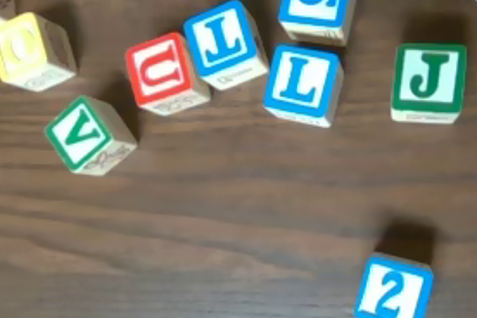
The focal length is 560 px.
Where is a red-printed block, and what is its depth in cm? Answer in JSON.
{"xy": [163, 71], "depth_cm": 27.4}
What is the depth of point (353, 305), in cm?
28.5
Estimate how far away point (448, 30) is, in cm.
27.0
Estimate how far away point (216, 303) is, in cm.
30.2
